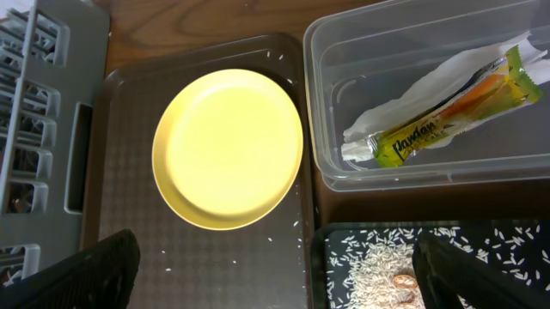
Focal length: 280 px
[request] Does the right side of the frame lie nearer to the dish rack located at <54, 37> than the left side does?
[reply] no
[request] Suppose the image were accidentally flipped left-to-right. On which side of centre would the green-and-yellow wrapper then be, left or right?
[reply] left
